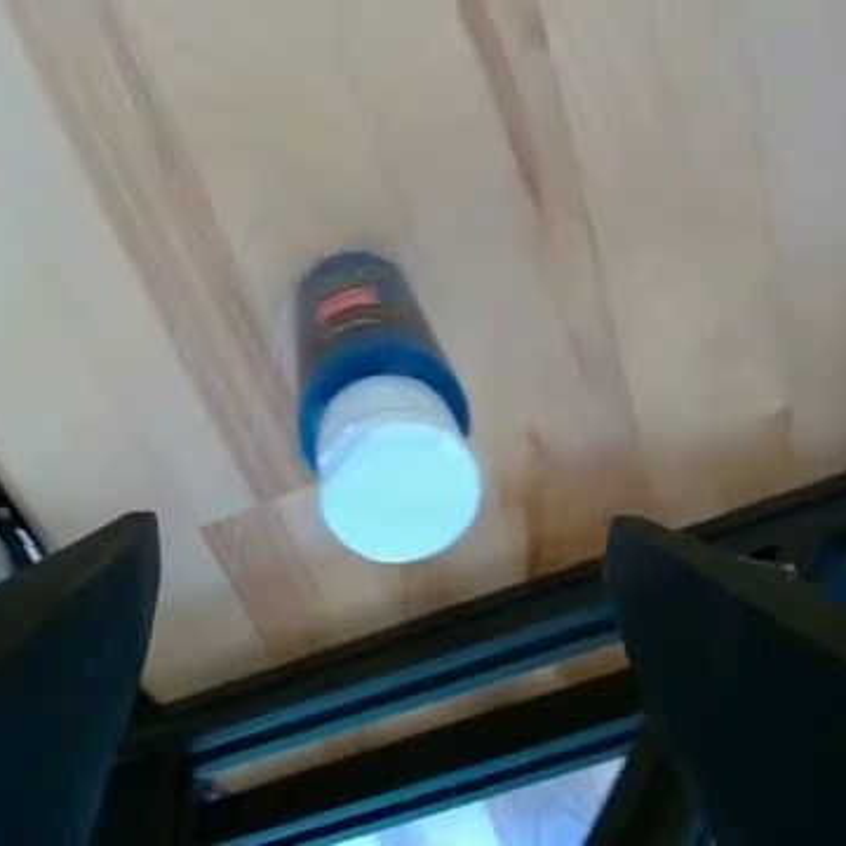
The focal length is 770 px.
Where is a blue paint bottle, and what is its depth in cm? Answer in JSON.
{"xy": [384, 410], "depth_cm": 12.6}
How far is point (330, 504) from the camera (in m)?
0.125
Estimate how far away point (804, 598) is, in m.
0.079
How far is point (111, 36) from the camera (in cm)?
18.1
